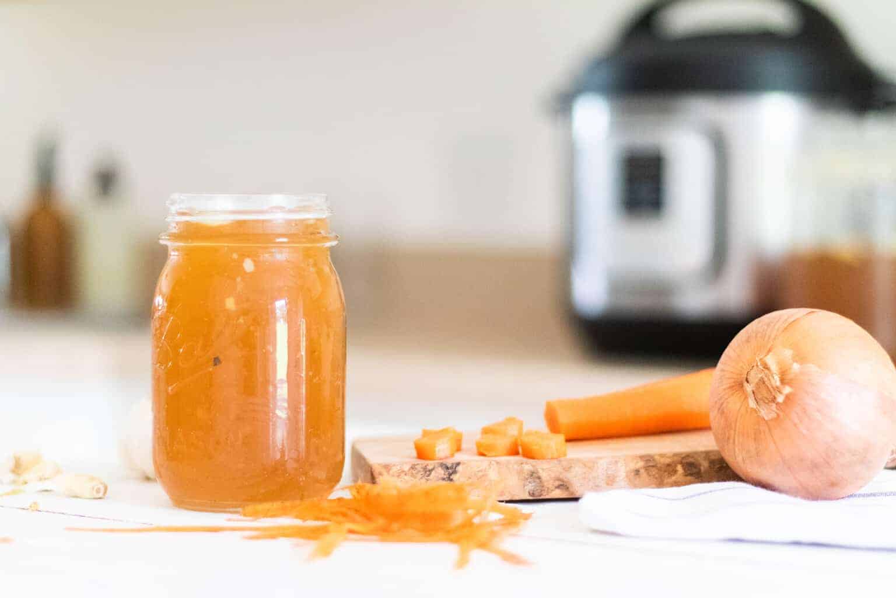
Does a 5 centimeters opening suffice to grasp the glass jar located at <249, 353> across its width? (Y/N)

N

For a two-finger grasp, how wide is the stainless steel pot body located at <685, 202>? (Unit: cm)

Close to 23.8 centimeters.

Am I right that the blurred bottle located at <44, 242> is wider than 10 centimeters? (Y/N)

N

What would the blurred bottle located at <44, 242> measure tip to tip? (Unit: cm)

It comes to about 19.1 centimeters.

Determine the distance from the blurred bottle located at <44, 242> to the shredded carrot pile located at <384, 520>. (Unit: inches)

About 51.8 inches.

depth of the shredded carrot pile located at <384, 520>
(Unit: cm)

72.4 centimeters from the camera.

